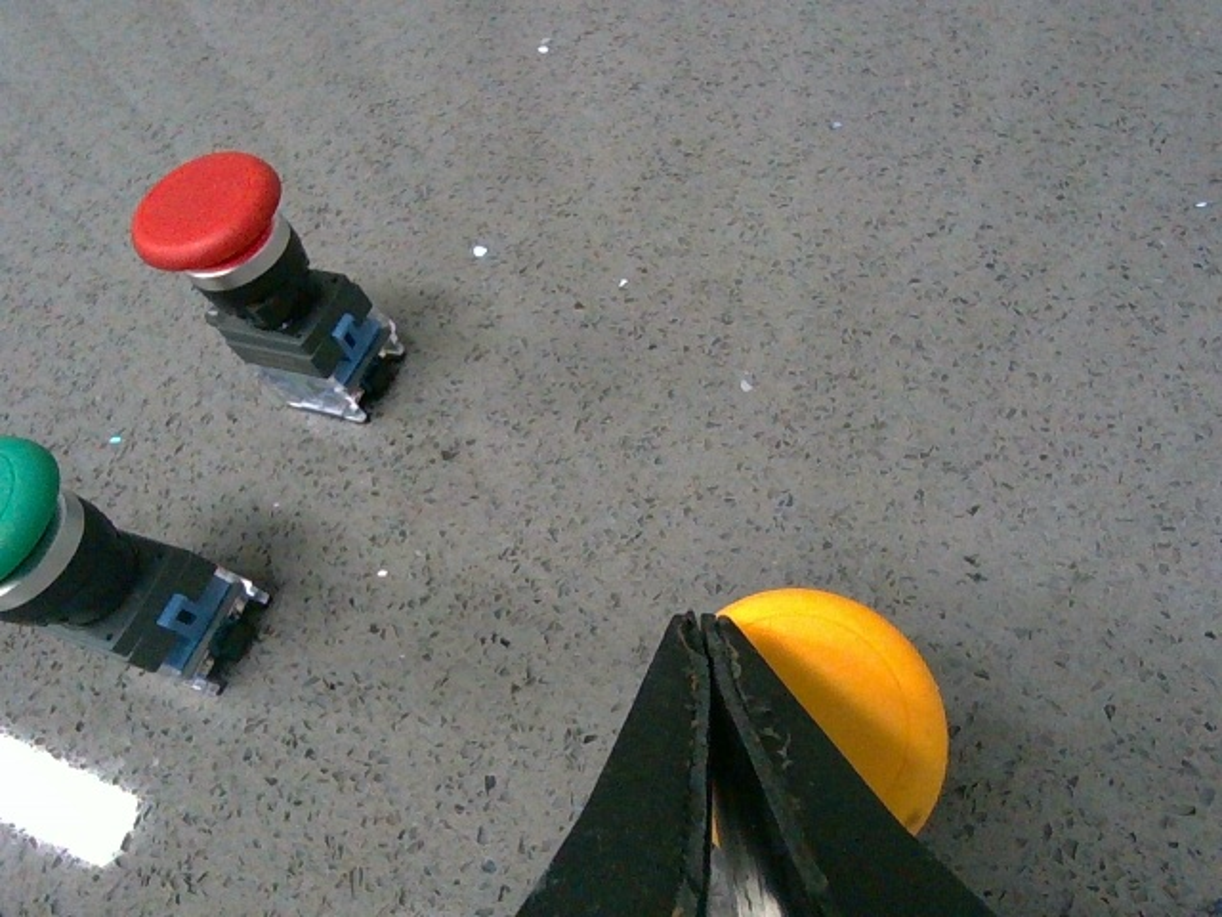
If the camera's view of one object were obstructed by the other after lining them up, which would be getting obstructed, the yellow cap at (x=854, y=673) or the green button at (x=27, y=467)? the green button
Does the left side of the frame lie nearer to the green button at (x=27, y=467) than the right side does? yes
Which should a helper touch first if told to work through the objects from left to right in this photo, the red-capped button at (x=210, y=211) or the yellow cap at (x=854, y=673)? the red-capped button
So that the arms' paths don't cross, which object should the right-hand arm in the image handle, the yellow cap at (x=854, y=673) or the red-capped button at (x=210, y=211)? the yellow cap
